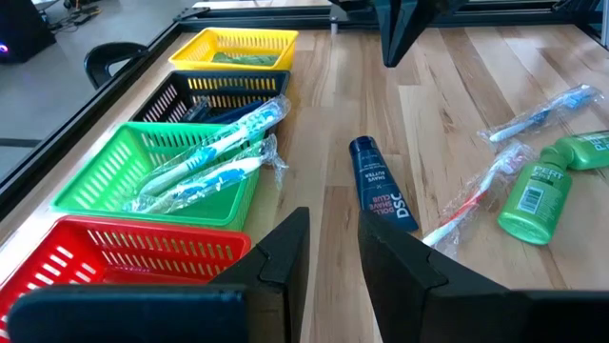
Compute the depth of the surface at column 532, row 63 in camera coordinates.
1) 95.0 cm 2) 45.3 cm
2) 45.3 cm
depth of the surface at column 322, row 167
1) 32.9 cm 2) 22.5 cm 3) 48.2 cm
1) 32.9 cm
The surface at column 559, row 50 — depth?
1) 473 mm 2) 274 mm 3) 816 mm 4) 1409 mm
1) 473 mm
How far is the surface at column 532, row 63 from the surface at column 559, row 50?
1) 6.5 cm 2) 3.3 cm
1) 6.5 cm
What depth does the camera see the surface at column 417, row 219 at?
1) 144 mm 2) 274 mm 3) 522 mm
2) 274 mm
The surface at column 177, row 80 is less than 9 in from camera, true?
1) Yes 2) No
2) No
